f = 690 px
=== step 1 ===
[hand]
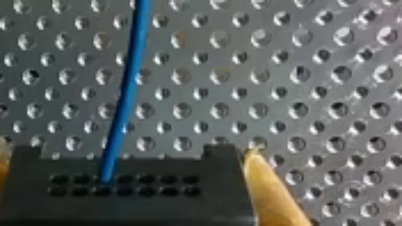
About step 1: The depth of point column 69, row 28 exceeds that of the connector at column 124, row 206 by 23.8 centimetres.
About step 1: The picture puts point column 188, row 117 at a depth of 37.0 centimetres.
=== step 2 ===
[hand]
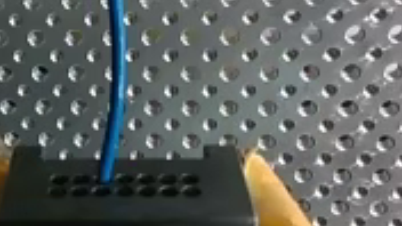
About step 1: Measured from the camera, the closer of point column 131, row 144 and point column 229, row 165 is point column 229, row 165.
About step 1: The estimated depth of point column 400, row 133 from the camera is 37.4 centimetres.
